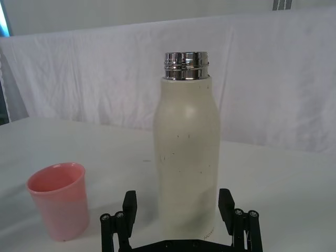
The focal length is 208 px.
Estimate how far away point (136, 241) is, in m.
0.267
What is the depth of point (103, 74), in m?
0.713
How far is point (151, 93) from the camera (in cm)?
66.4
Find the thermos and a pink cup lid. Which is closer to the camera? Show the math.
Thermos: pixel (186, 158), depth ~ 16.9 cm
Pink cup lid: pixel (59, 199), depth ~ 23.9 cm
Depths: 16.9 < 23.9
Answer: thermos
